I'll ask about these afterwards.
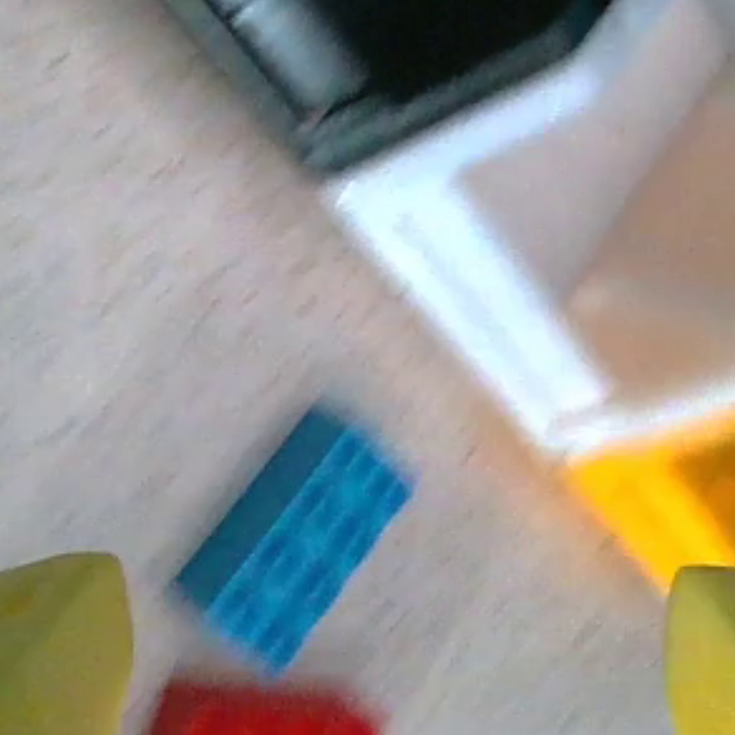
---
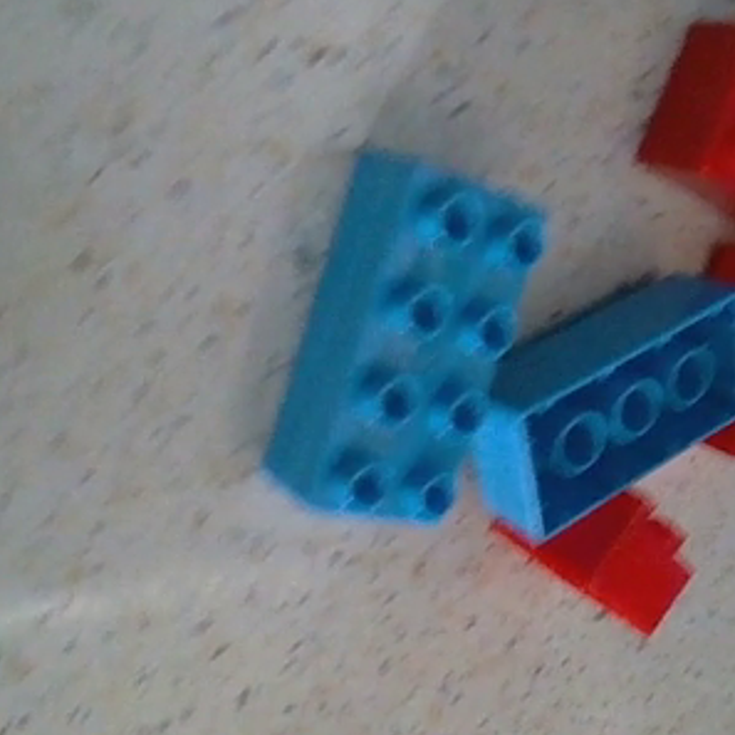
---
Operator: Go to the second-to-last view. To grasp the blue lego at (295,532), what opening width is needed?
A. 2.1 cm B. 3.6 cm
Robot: B
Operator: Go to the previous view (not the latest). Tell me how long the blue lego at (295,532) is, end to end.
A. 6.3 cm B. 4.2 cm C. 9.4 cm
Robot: A
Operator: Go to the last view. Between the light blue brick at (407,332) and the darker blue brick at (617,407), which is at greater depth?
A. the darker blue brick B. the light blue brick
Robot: A
